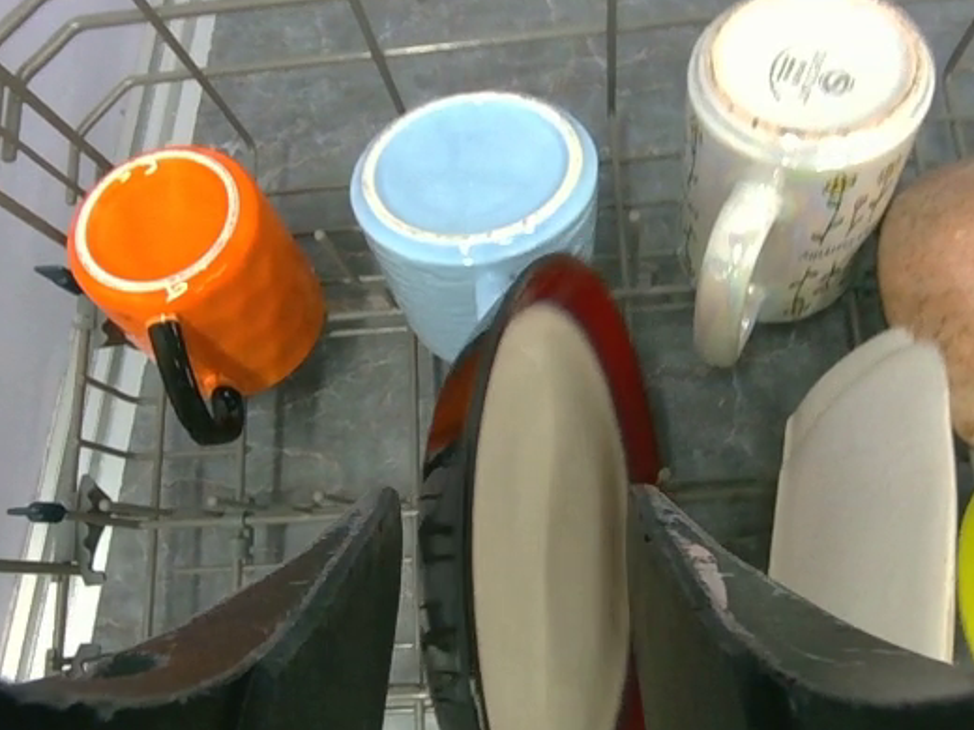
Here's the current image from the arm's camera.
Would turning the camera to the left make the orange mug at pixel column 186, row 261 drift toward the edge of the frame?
no
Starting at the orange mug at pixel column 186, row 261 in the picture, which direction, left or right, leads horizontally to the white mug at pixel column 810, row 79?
right
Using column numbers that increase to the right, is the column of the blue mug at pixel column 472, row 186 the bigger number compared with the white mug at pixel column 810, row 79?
no
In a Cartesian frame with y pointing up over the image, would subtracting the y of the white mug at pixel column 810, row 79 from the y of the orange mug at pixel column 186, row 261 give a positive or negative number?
negative
